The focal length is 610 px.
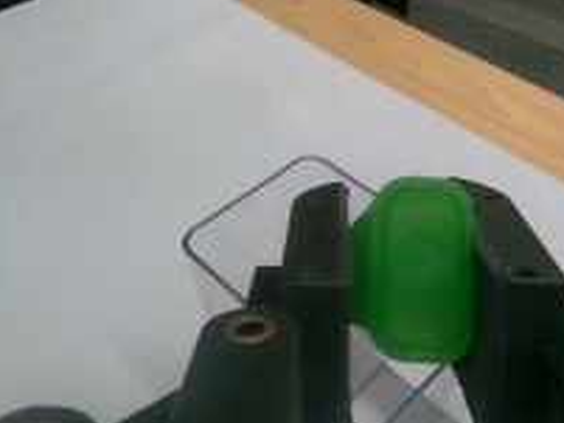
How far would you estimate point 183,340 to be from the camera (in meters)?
0.293

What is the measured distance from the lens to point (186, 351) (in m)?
0.288

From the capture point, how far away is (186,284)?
0.316m

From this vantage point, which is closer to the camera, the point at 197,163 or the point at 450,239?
the point at 450,239

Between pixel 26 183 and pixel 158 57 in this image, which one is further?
pixel 158 57

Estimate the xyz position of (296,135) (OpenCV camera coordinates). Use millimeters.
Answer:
(10, -48, 389)

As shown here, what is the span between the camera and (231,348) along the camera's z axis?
6.8 centimetres

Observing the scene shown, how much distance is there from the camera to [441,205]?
87 millimetres

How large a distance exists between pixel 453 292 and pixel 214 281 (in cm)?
11.6

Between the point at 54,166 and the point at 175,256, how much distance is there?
0.114m

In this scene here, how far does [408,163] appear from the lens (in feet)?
1.182

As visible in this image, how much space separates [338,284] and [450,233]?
2.1cm

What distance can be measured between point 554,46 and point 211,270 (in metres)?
1.596

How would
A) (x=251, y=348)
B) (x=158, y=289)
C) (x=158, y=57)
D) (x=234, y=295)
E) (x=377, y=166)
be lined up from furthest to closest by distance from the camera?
(x=158, y=57) → (x=377, y=166) → (x=158, y=289) → (x=234, y=295) → (x=251, y=348)

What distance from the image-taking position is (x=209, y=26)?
48.8cm

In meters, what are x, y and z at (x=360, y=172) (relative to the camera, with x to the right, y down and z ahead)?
(0.047, -0.024, 0.361)

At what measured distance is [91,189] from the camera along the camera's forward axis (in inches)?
14.64

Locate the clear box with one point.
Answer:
(239, 231)
